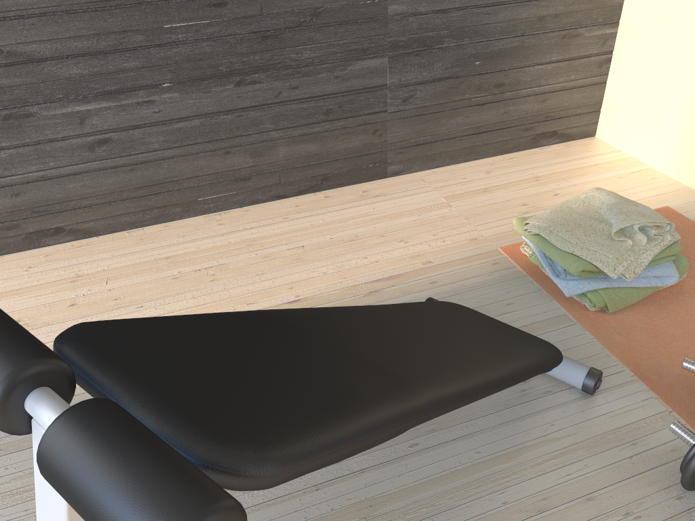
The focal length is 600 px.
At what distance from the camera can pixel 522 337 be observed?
1.42m

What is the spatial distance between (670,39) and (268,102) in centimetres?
153

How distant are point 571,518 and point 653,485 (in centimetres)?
21

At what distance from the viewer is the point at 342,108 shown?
2.25 m

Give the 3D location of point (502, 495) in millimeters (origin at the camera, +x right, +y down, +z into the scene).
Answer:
(326, 494, 1264)

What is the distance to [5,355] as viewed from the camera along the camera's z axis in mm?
569

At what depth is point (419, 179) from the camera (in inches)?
97.3

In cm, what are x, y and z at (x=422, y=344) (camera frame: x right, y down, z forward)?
(14, 15, 110)

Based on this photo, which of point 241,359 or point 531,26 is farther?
point 531,26

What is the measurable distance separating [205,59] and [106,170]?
510 mm

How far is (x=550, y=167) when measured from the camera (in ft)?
8.27

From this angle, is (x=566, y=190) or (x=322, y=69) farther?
(x=566, y=190)

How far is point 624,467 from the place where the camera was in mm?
1310

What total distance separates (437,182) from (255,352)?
177 cm

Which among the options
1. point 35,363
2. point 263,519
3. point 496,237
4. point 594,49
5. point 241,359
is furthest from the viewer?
point 594,49

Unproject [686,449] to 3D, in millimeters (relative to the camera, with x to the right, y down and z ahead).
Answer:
(757, 422, 1344)

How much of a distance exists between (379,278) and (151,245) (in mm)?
825

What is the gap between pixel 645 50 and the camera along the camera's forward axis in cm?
239

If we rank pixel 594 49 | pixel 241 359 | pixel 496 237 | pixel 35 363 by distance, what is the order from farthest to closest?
pixel 594 49, pixel 496 237, pixel 241 359, pixel 35 363

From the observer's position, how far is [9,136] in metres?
1.91

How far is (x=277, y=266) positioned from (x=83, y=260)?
675mm

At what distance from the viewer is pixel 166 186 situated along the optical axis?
2173 mm

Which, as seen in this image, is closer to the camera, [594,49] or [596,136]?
[594,49]
